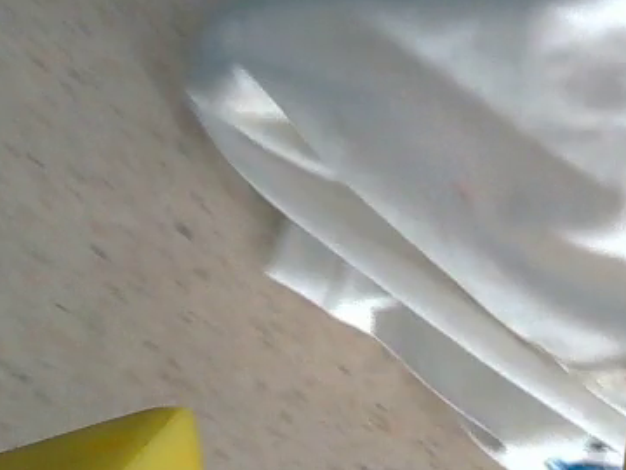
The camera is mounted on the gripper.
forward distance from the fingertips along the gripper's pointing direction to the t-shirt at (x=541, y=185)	0.096 m
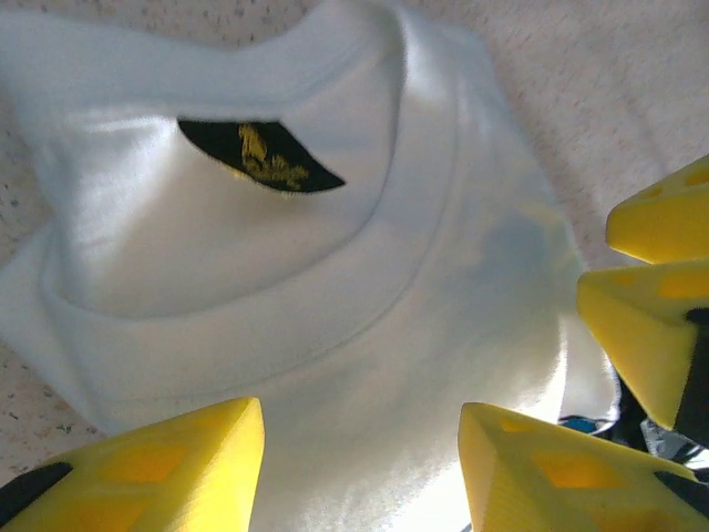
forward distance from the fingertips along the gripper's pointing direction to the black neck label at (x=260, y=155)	0.064 m
